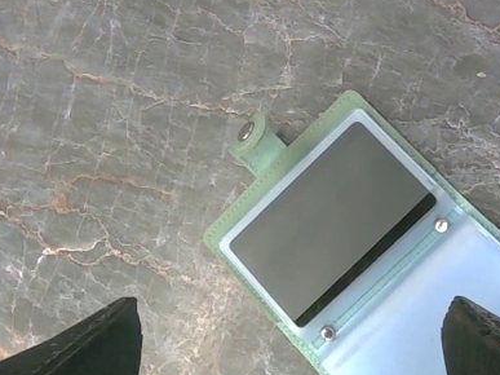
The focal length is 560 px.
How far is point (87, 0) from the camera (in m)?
0.310
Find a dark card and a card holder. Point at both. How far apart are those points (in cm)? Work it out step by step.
Dark card: pixel (333, 221), depth ~ 26.0 cm
Card holder: pixel (405, 289), depth ~ 24.8 cm
Offset in the image plane ~ 4.3 cm
Depth offset = 26.0 - 24.8 = 1.2 cm
Total distance = sqrt(offset in the image plane**2 + depth offset**2) = sqrt(4.3**2 + 1.2**2) = 4.5 cm
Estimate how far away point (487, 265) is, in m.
0.237
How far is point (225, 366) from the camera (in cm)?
27.7
